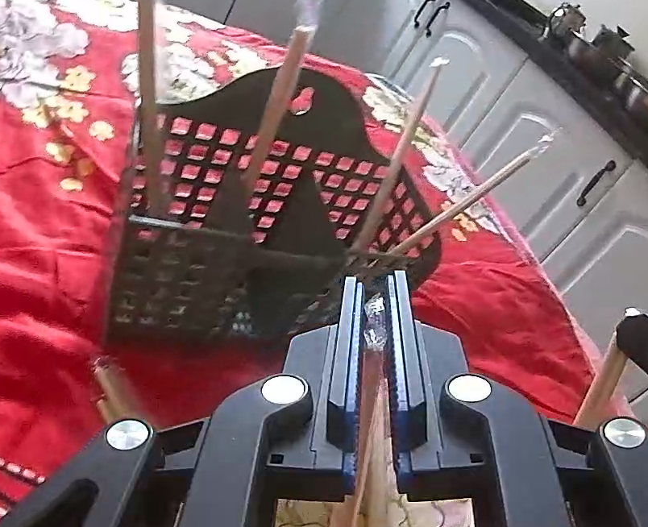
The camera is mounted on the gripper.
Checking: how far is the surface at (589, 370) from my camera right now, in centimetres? About 46.8 cm.
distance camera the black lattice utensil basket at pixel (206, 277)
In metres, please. About 0.244 m from the camera.
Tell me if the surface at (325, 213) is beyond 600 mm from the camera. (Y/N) N
